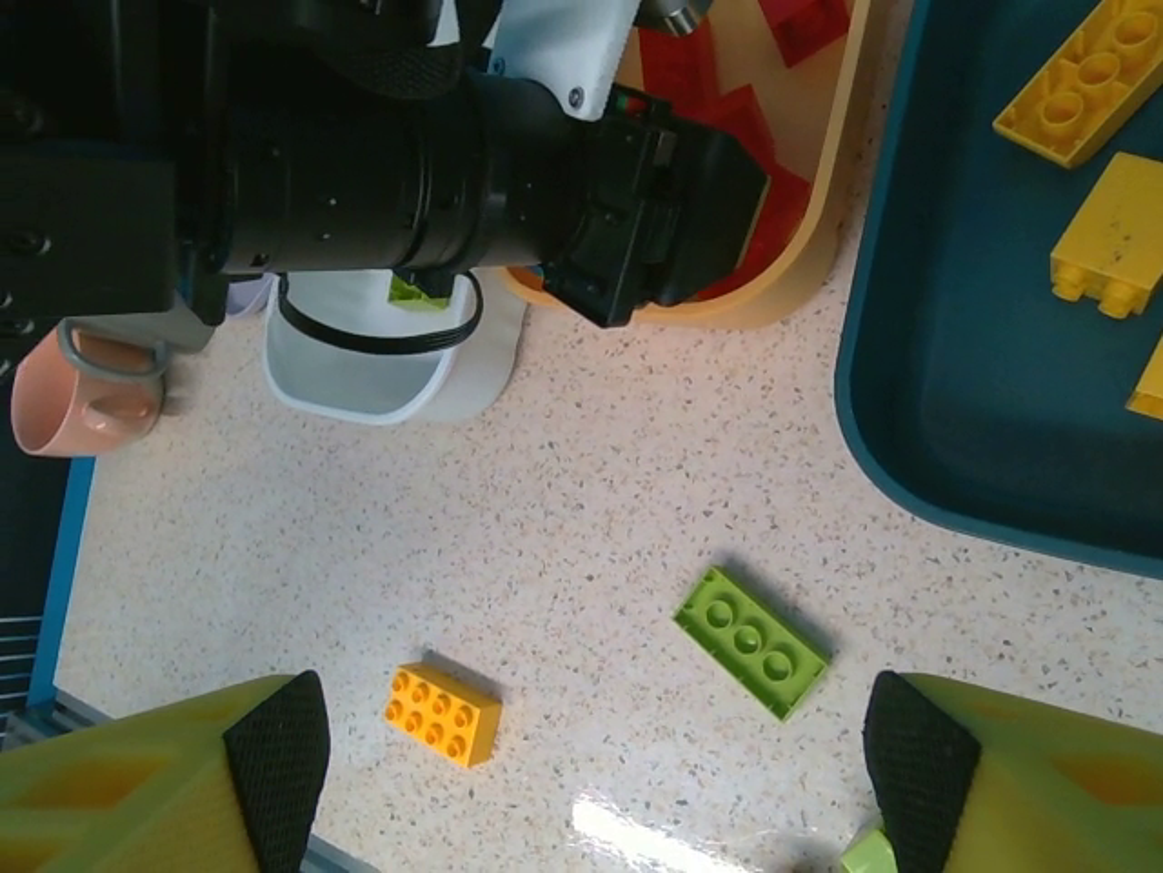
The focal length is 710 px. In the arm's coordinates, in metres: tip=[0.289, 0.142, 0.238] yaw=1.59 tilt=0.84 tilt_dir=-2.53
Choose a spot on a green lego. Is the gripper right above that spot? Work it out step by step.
Green lego: pixel (773, 662)
Going straight down, the gripper lands at: (892, 628)
Offset right in the picture ~ -0.047 m
Offset up in the picture ~ -0.014 m
Picture right, in the arm's axes = (cos(yaw), sin(yaw)) = (cos(1.59), sin(1.59)) = (-0.019, 1.000)
Picture up, in the arm's axes = (-sin(yaw), cos(yaw)) = (-1.000, -0.019)
Move = offset right * picture right + offset up * picture up = -0.047 * (-0.019, 1.000) + (-0.014) * (-1.000, -0.019) = (0.015, -0.047) m
New position = tip + move = (0.289, 0.142) + (0.015, -0.047) = (0.304, 0.095) m
Length of the move = sqrt(0.015**2 + (-0.047)**2) = 0.049 m
Lined up (within 0.02 m)? 0.049 >= 0.02, so no
